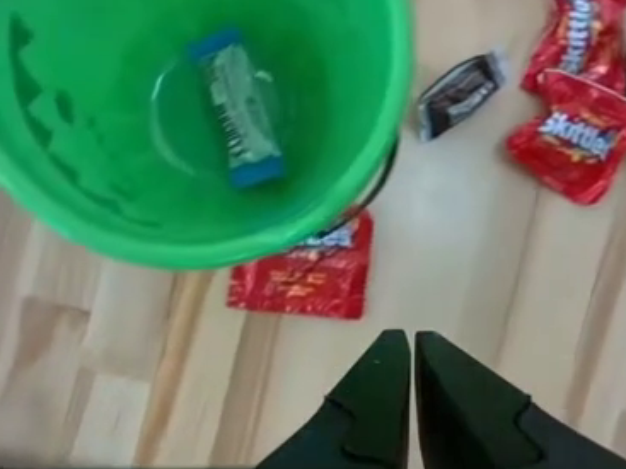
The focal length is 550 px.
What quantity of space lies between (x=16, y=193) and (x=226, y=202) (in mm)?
130

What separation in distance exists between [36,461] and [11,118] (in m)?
0.219

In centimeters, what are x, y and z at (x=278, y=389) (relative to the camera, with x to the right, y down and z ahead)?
(-2.1, 9.7, 34.4)

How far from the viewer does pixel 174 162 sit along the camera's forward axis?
326 mm

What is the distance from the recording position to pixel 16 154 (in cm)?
21.1

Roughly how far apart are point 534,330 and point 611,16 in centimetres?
20.8

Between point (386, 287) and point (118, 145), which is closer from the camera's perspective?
point (118, 145)

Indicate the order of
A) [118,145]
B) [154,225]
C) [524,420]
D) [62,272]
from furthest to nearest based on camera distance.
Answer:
[62,272] → [118,145] → [154,225] → [524,420]

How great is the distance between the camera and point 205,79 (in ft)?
1.060

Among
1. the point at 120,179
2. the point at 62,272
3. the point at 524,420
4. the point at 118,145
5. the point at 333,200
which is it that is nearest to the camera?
the point at 524,420

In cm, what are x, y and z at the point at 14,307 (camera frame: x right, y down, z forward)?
(-17.3, 4.3, 33.5)

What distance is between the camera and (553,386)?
0.355 meters

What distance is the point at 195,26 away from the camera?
1.070 ft

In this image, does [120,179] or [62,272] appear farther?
[62,272]

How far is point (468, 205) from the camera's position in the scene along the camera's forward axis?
1.148ft

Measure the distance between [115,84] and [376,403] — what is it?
0.286 metres

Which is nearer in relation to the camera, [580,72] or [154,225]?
[154,225]

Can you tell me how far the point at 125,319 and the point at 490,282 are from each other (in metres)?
0.228

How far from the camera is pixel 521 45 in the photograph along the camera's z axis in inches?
13.82

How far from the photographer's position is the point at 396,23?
0.212m

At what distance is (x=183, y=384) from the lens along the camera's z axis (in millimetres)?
341

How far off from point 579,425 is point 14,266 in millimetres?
372

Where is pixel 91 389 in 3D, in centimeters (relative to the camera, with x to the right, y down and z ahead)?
(-13.1, 9.3, 33.8)
